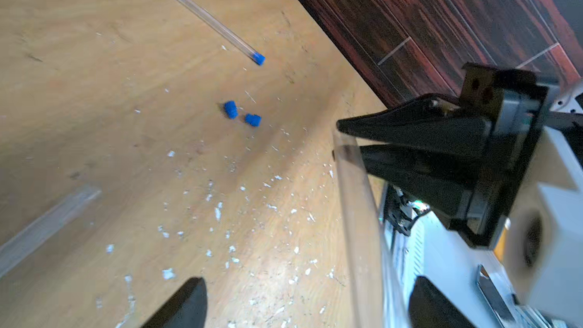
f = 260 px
The lateral correction needed for the small blue stopper at pixel (230, 108) is to the left.
The remaining forward travel before the fingers are even with the small blue stopper at pixel (230, 108) is 285 millimeters.
